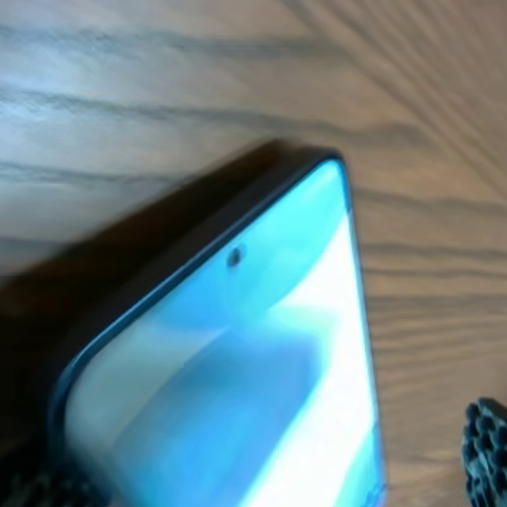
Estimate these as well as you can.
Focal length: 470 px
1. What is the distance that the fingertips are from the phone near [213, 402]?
1.3 cm
